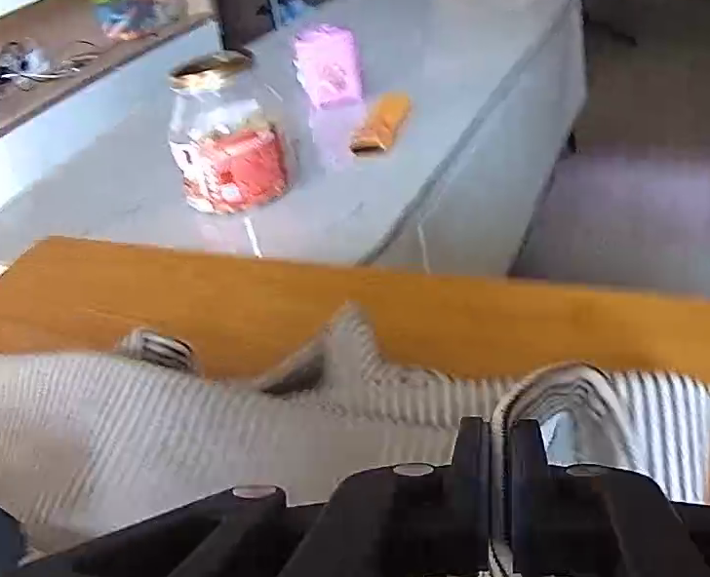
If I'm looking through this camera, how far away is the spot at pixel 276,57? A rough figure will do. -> Approximately 123 cm
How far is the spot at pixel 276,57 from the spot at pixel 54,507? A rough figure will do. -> Approximately 113 cm
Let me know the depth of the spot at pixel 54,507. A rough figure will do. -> Approximately 20 cm
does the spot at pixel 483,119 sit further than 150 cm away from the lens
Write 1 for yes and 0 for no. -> 0
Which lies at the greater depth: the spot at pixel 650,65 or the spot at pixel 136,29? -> The spot at pixel 136,29
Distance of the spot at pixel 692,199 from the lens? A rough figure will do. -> Approximately 133 cm
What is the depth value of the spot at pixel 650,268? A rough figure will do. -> Approximately 117 cm
